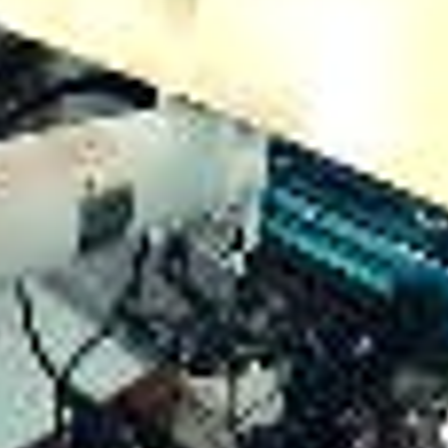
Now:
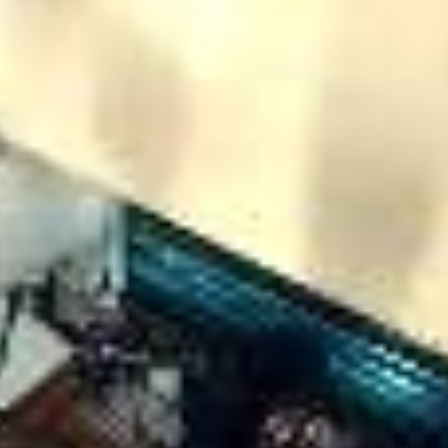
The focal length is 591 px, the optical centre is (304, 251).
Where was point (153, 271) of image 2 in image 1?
[286, 229]
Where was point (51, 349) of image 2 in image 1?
[123, 365]
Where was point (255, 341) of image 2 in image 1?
[373, 302]
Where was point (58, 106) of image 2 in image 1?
[228, 54]
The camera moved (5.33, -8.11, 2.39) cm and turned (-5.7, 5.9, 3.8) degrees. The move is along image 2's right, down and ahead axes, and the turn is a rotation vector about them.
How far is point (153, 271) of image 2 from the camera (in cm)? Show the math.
In image 1: (286, 229)
Lens distortion: small
Corrected for the turn = (286, 229) rotated by (5.7, -5.9, -3.8) degrees = (221, 173)
Disparity in y = 173 - 271 = -98 px
Pixels from centre = 173 - 251 = -78 px
Depth = (focal length × move down - pixels from centre × move ahead) / disparity = (591 × (-8.11) - (-78) × 2.39) / (-98) = (-4793.01 - (-186.42)) / (-98) = -4606.59 / (-98) = 47.0 cm
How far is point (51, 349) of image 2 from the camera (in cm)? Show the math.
In image 1: (123, 365)
Lens distortion: too large to triangulate
Estimated depth ≈ 177.3 cm
